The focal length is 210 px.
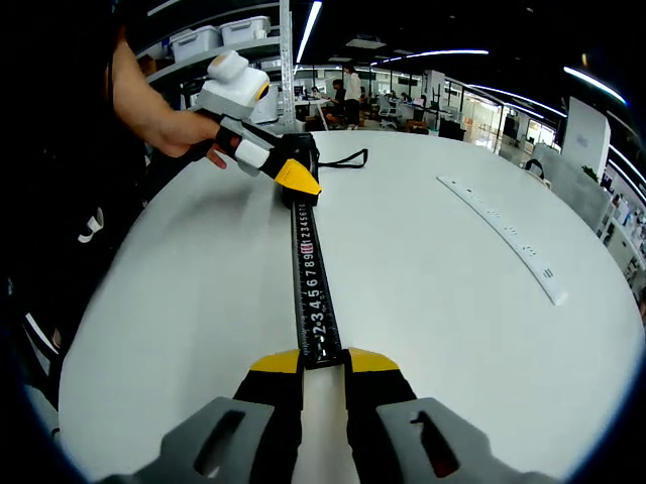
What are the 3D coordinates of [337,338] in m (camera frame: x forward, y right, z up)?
(0.122, 0.007, -0.054)

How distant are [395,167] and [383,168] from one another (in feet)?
0.095

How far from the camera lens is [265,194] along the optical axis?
29.5 centimetres

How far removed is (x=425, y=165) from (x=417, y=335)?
0.376 meters

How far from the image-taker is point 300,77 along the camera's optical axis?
4286mm

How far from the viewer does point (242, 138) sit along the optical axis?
0.185m

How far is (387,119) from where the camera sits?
166.49 inches

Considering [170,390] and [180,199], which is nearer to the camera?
[170,390]

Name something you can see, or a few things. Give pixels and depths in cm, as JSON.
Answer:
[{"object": "blade", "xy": [308, 273], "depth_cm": 16.4}]

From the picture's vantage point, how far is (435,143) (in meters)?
0.585

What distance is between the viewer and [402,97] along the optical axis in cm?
438.2

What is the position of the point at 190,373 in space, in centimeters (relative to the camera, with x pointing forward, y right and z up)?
(10.7, -9.4, -8.6)

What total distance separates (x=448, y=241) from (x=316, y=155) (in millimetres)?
182

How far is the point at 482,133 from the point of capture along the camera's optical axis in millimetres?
3736

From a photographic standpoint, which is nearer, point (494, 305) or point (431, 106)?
point (494, 305)

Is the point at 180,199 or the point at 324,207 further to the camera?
the point at 180,199

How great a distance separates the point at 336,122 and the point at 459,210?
4.153m

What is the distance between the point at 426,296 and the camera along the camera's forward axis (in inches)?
6.12
